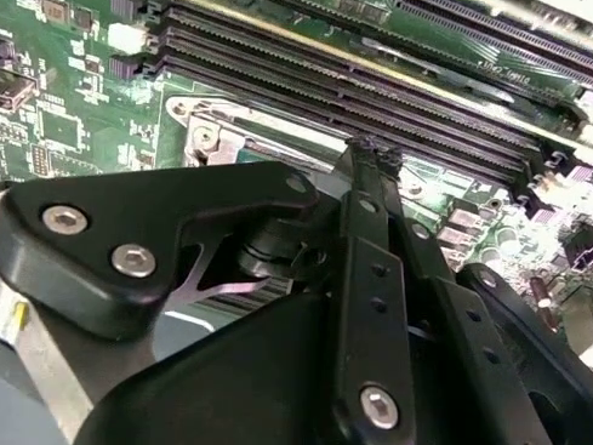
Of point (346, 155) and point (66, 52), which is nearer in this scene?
point (346, 155)

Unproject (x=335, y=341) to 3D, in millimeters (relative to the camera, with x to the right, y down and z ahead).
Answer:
(6, 17, 72)

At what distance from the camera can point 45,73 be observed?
0.585ft

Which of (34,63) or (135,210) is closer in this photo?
(135,210)

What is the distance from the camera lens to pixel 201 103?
0.561ft

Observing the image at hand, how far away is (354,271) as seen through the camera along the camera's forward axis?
8.6 centimetres

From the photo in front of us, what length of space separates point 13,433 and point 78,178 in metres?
0.169

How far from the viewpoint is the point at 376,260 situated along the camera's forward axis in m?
0.093

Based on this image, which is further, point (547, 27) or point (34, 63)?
point (34, 63)

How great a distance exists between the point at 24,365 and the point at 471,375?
0.071 meters

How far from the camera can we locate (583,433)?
8.3cm

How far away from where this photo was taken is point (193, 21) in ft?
0.495

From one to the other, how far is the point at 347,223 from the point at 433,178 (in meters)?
0.088

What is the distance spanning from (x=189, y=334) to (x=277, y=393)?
19.3cm

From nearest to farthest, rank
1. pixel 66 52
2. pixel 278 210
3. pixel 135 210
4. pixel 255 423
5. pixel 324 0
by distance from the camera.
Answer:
pixel 255 423 → pixel 135 210 → pixel 278 210 → pixel 324 0 → pixel 66 52

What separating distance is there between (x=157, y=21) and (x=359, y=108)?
69 mm

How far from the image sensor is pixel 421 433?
7.0 cm

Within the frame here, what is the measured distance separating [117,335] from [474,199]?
0.489 ft

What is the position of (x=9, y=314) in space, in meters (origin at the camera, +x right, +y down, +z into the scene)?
(-0.044, 0.014, 0.076)

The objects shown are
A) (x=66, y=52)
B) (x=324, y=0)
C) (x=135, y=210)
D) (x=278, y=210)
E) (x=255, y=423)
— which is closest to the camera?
(x=255, y=423)

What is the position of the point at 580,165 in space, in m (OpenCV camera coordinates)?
(0.090, -0.018, 0.146)

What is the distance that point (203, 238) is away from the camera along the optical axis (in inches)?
3.70

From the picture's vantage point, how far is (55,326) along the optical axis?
0.071m
